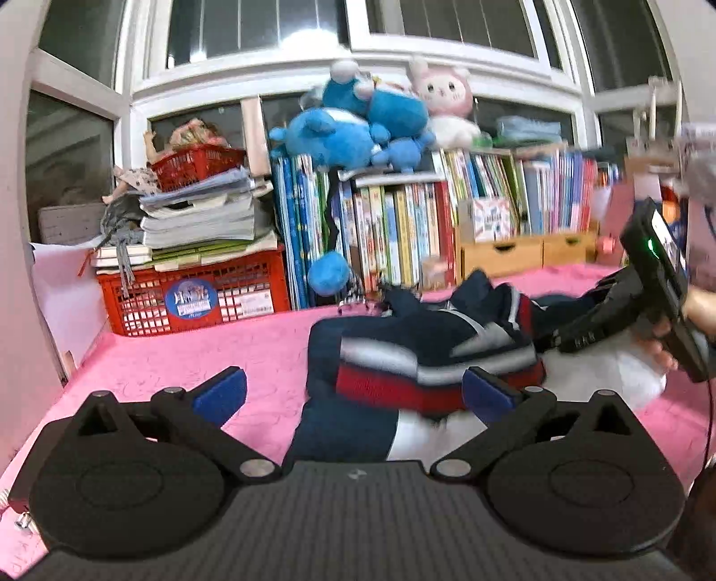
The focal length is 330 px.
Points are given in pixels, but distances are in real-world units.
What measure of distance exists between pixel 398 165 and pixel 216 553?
2.293ft

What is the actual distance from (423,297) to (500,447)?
0.585 m

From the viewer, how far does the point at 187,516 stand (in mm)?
41

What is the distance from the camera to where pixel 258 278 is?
1.903 ft

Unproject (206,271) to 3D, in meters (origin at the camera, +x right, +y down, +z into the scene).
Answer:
(-0.268, -0.034, 0.553)

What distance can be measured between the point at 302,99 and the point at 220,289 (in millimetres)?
427

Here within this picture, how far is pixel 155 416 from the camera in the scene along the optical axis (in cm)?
7.7

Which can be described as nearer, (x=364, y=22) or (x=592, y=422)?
(x=592, y=422)

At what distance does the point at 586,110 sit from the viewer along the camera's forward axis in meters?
0.843

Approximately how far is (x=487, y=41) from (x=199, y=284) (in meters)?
1.009

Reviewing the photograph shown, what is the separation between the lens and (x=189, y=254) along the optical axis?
0.495 metres

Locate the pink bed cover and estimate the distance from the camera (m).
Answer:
(179, 358), 0.449 m

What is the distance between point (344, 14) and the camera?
0.702 m

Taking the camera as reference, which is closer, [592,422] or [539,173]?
[592,422]

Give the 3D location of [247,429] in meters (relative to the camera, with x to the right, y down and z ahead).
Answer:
(-0.105, 0.133, 0.290)

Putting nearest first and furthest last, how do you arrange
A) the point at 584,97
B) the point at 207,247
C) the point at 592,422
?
the point at 592,422
the point at 207,247
the point at 584,97

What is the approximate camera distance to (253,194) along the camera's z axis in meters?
0.505

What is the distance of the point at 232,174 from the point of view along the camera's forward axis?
19.83 inches
